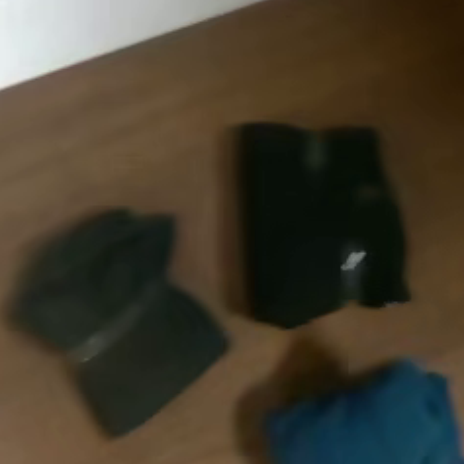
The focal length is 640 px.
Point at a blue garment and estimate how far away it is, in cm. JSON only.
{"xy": [361, 443], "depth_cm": 40.2}
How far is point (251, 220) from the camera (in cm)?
53.4
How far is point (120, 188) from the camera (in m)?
0.586
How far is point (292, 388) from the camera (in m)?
0.488
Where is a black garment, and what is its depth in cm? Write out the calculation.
Location: (322, 218)
Edge pixels: (242, 227), (399, 216)
Size in pixels = √((399 - 242)² + (227 - 216)²) = 157 px
True size ≈ 12.6 cm
Distance from the camera = focal length × true size / size in pixels = 640 × 12.6 / 157 = 51.4 cm
